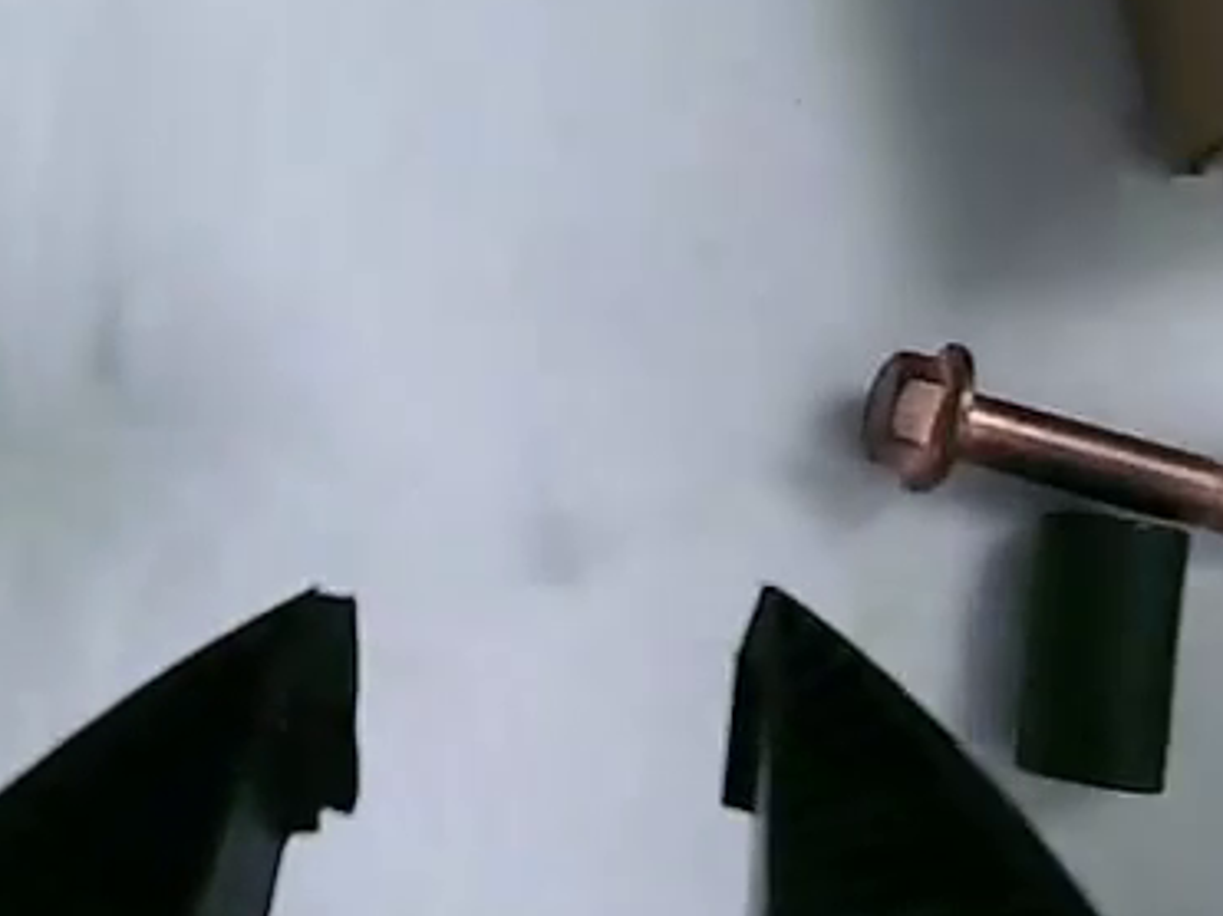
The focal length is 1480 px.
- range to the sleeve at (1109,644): 19 cm
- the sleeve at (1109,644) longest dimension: 3 cm
